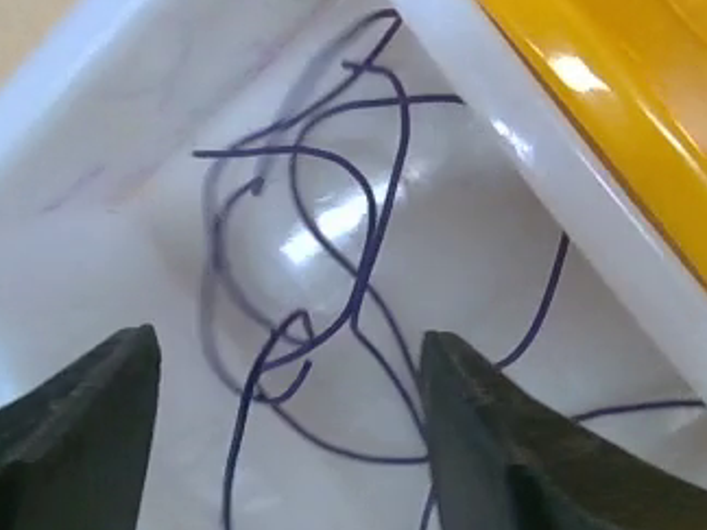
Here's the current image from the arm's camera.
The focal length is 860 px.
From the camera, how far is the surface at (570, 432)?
3.8 inches
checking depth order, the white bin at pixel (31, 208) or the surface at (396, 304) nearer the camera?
The white bin at pixel (31, 208)
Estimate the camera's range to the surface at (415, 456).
9.0 inches
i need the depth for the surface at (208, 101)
8.4 inches
